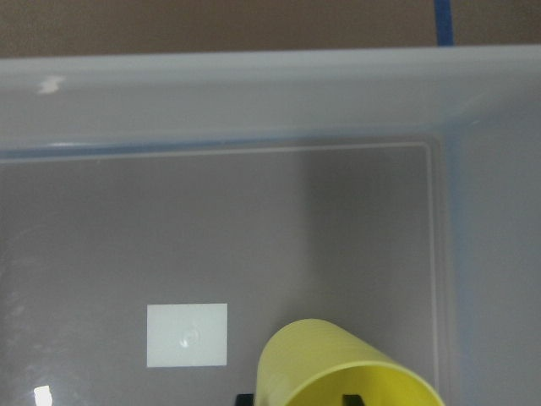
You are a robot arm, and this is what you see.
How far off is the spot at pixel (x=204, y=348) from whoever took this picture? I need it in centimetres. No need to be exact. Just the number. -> 23
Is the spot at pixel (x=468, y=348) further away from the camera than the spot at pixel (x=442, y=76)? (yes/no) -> Yes.
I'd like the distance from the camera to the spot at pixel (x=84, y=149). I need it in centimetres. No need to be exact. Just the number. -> 22
